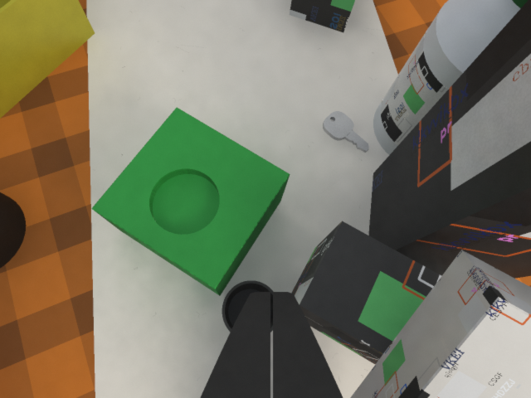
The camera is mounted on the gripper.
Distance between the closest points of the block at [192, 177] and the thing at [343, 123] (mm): 63
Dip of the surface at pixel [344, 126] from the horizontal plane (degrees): 0
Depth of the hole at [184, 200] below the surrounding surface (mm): 7
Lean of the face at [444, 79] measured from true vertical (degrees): 0
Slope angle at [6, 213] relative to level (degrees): 90
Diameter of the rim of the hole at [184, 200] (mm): 37
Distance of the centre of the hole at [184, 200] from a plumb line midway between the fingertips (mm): 66
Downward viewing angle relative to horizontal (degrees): 71
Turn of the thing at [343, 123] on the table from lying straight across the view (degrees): 45
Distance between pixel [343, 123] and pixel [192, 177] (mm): 123
